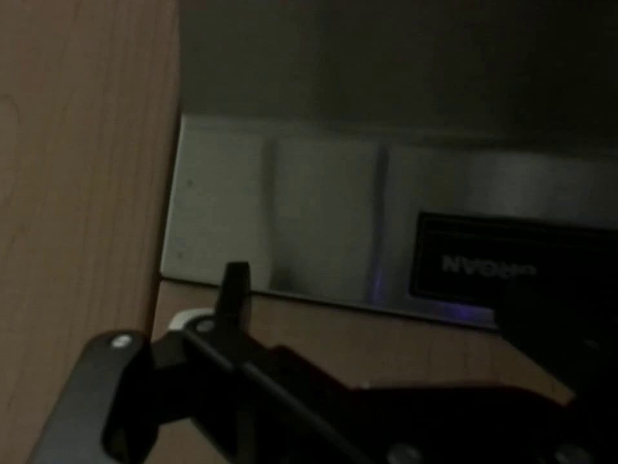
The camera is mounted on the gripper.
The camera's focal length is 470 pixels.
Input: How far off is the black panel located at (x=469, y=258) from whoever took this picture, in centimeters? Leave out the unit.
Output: 16.3
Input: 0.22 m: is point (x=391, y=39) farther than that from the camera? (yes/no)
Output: No
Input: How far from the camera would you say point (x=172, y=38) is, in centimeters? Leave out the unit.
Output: 20.2
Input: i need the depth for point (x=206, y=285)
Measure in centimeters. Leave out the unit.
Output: 18.4
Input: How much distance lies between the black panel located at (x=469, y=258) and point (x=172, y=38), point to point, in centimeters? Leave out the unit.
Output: 15.1
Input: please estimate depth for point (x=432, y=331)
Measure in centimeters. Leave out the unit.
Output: 16.4
